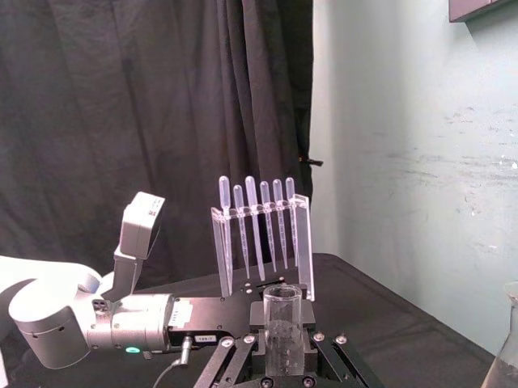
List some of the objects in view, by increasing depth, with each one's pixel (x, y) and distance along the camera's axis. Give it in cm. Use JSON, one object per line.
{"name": "clear plastic pipette", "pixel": [224, 183], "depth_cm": 49.3}
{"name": "clear acrylic pipette rack", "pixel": [240, 204], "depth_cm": 52.2}
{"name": "clear plastic pipette", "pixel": [290, 184], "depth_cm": 55.3}
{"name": "black curtain", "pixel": [103, 103], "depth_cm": 107.8}

